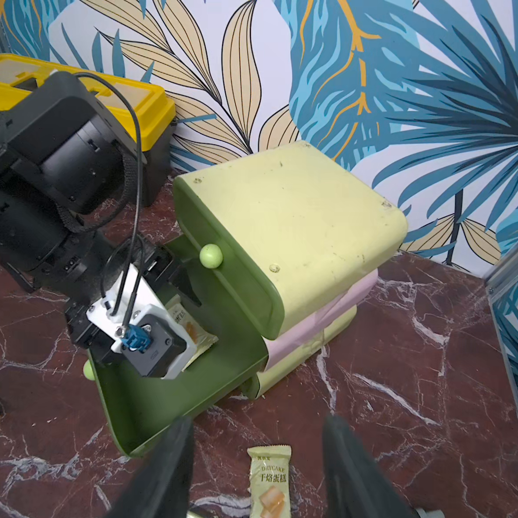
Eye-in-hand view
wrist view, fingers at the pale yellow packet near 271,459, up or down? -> down
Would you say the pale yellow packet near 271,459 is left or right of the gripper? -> right
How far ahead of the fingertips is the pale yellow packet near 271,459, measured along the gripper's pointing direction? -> 15.6 cm
